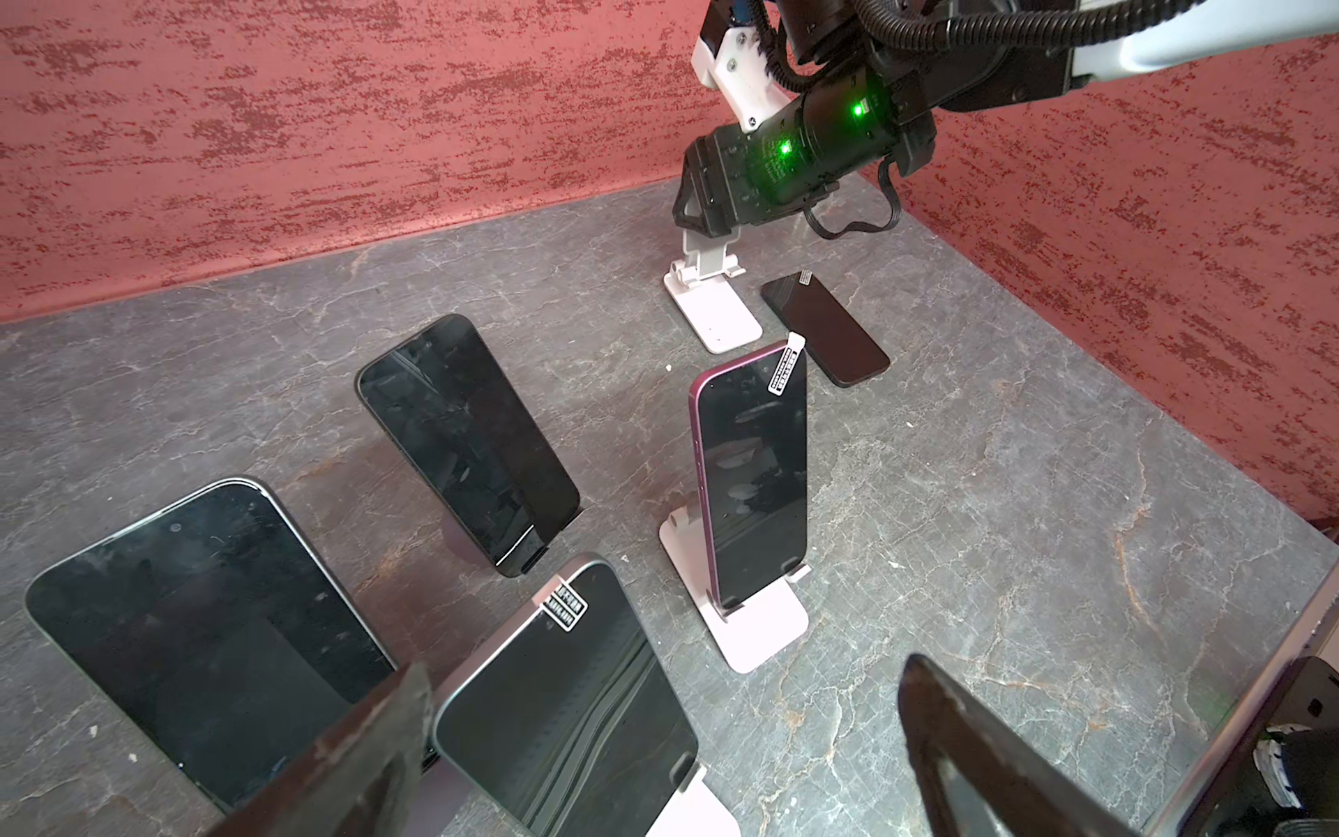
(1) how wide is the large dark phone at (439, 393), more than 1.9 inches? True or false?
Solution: true
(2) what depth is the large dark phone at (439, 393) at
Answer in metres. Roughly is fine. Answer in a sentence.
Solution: From the lens, the large dark phone at (439, 393) is about 0.26 metres away.
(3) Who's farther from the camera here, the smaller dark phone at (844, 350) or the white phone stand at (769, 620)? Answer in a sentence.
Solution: In this photo, of the smaller dark phone at (844, 350) and the white phone stand at (769, 620), the more distant one is the smaller dark phone.
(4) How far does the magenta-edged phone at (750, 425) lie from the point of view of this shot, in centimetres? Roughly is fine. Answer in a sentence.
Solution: The estimated depth of the magenta-edged phone at (750, 425) from the camera is 24 centimetres.
